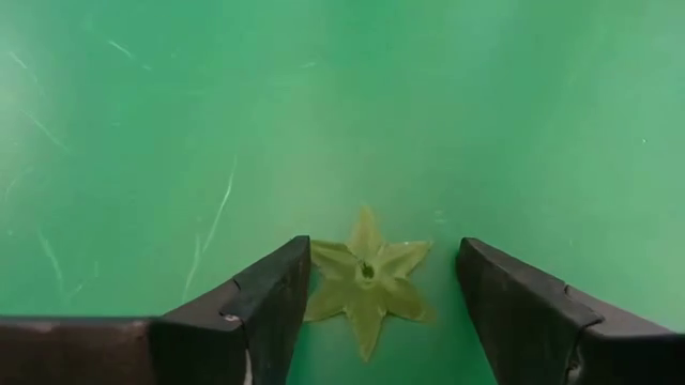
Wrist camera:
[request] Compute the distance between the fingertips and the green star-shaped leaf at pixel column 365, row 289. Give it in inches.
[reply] 0.4 inches
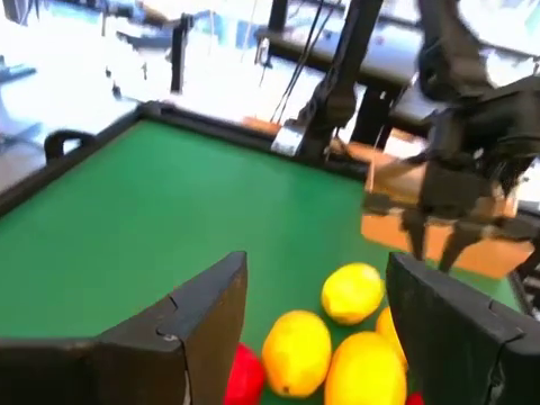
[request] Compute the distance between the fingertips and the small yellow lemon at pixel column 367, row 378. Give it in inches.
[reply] 9.9 inches
